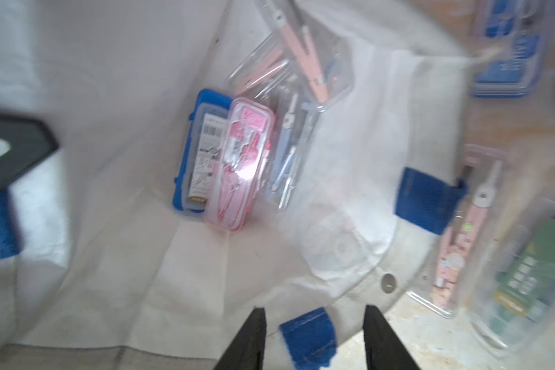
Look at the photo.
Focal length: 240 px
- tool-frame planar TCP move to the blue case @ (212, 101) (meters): left 0.112 / up 0.054
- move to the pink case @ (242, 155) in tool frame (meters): left 0.078 / up 0.000 / forward 0.202
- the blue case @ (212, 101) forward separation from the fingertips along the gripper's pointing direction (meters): 0.224
